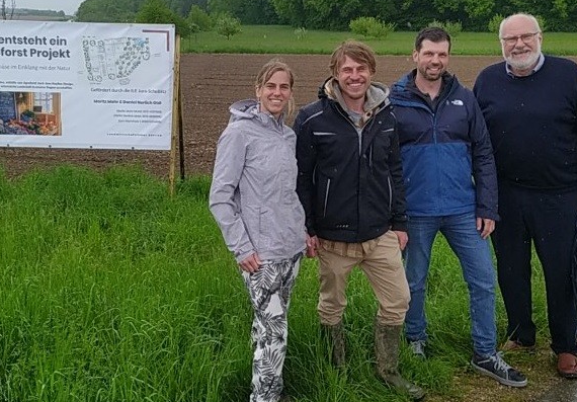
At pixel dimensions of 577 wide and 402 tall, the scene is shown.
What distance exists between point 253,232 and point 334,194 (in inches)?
21.4

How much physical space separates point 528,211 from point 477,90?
816mm

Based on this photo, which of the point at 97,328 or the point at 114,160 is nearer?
the point at 97,328

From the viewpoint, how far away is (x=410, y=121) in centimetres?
387

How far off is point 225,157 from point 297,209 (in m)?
0.44

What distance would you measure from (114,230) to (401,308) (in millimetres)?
3414

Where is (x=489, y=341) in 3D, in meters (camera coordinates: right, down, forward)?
(1.21, 0.85, 4.18)

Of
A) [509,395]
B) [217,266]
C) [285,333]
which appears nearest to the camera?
[285,333]

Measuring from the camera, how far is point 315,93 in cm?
2375

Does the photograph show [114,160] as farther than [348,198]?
Yes

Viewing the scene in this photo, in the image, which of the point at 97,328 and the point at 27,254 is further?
the point at 27,254

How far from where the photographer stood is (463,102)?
390 cm

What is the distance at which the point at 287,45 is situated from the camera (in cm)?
6039

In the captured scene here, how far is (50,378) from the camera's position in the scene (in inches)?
125

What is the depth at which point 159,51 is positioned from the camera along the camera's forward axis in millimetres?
7835

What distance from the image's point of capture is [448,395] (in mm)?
3934

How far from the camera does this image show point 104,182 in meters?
8.03

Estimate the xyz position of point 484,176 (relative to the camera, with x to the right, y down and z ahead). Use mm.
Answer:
(1121, -139, 3981)

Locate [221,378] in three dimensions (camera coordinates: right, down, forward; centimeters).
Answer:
(-34, 89, 349)

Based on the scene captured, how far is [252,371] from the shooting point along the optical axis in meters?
3.52

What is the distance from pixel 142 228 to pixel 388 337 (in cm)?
326

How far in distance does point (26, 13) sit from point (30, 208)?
33.7 meters

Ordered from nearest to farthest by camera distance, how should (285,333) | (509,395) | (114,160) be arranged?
(285,333) → (509,395) → (114,160)
